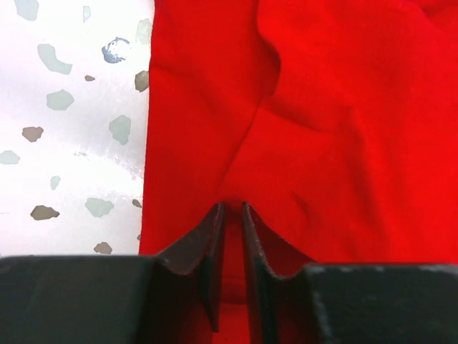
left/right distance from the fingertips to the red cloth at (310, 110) 1.5 inches to the right
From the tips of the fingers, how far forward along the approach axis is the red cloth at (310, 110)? 1.1 inches
